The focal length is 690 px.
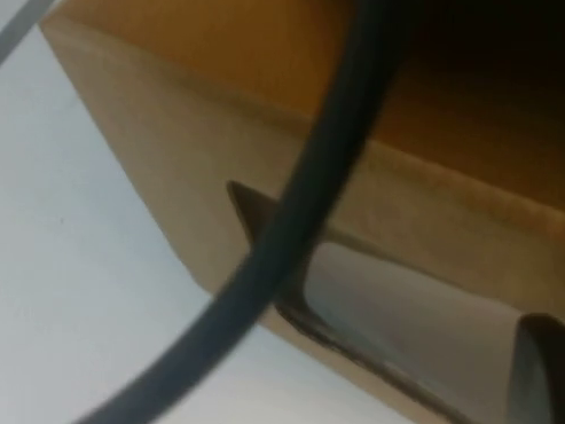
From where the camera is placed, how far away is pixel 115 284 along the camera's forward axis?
487mm

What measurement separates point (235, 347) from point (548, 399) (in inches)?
13.66

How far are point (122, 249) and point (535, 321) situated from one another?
42.5 centimetres

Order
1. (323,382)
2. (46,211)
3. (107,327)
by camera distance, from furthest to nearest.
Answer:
1. (46,211)
2. (107,327)
3. (323,382)

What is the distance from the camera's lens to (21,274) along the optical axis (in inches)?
20.10

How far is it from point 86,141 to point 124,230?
10.7cm

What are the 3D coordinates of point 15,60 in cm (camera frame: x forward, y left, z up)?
(66.3, 24.9, 14.2)

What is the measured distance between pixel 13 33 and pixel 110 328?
35.4 centimetres

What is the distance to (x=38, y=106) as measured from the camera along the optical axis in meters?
0.617

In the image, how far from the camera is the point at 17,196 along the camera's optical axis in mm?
558

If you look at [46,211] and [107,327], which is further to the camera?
[46,211]

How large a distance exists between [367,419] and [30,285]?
262 mm

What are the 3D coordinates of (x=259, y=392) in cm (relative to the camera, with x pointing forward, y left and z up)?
(41.6, 1.4, -10.9)

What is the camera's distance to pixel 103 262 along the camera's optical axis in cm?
50.1

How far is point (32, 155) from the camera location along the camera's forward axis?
58.2 cm

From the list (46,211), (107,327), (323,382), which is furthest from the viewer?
(46,211)

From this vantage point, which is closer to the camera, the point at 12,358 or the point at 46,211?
the point at 12,358

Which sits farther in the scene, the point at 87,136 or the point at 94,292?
the point at 87,136

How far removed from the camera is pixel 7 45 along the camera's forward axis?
0.672m

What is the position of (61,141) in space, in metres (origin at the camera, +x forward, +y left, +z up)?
(0.585, 0.183, 0.058)

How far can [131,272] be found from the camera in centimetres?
49.1

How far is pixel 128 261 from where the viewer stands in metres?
0.496

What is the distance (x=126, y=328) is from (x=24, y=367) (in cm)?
7.1
